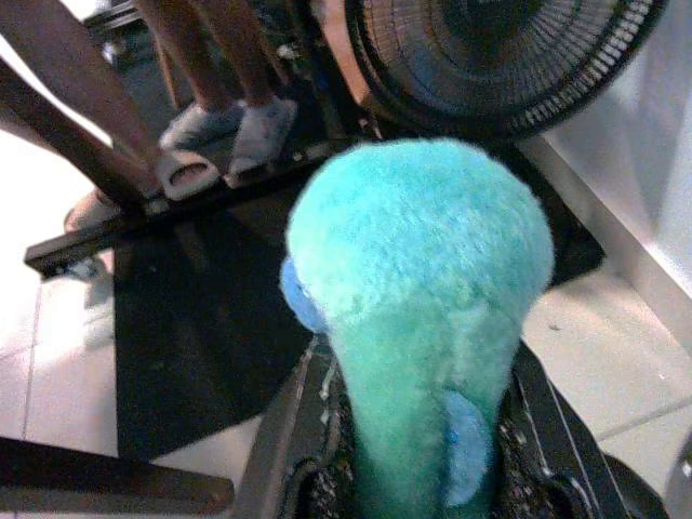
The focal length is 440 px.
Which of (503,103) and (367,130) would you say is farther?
(367,130)

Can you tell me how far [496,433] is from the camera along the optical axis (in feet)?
0.23

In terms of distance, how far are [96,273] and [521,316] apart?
1144mm

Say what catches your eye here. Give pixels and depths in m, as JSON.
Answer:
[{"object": "fluffy turquoise plush keychain", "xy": [416, 314], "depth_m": 0.066}]

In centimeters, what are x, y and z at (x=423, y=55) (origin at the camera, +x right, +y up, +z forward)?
(9.1, 24.9, 54.0)

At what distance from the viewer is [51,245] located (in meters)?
0.96

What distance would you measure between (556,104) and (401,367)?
1.930ft

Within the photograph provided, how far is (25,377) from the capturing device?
95.1 centimetres

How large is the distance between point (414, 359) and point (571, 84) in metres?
0.58

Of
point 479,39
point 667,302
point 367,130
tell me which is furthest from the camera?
point 367,130

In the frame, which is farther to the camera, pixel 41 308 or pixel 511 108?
pixel 41 308

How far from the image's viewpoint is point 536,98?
55.7 centimetres

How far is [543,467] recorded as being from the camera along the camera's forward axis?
6.5 cm

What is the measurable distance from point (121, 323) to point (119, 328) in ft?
0.03

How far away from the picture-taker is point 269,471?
0.07 metres

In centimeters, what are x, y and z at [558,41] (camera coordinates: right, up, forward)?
(24.4, 25.4, 51.4)

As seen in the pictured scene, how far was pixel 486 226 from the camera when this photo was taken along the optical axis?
67 mm

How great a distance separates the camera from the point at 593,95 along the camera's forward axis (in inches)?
21.12
